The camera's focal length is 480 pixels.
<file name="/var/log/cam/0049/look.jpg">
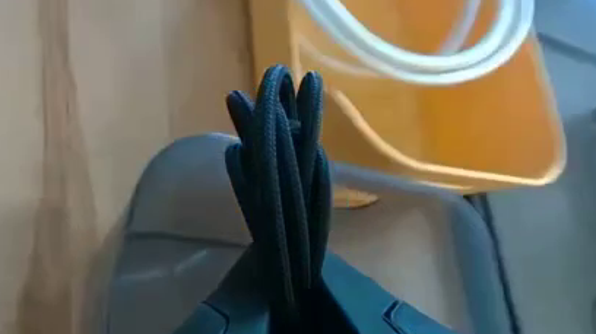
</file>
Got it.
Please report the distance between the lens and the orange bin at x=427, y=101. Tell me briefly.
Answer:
The depth is 31.4 cm.
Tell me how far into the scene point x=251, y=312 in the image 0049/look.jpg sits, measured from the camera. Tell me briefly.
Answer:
I'd say 7.1 cm.
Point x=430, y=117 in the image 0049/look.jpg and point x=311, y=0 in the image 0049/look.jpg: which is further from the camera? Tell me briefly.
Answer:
The more distant is point x=430, y=117 in the image 0049/look.jpg.
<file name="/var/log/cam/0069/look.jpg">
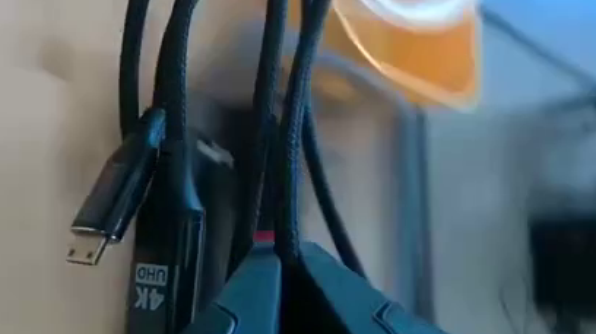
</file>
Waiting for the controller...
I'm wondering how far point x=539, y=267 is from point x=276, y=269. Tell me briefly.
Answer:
About 259.7 cm apart.
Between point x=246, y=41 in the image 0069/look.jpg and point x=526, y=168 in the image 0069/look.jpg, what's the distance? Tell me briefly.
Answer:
About 245.1 cm apart.
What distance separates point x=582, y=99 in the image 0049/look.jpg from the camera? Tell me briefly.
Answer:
Somewhere near 251.3 cm.
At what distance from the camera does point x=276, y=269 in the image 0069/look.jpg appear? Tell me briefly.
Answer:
Roughly 9.0 cm from the viewpoint.
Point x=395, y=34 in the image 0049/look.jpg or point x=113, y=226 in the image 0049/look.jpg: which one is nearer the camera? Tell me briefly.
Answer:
Point x=113, y=226 in the image 0049/look.jpg.
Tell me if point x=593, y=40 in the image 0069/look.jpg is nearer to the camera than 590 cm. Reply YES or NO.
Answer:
YES
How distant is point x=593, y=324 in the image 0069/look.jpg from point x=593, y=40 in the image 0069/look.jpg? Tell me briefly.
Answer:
Just about 195.9 cm.
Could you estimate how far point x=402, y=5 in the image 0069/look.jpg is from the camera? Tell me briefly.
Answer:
It's 32.5 cm away.
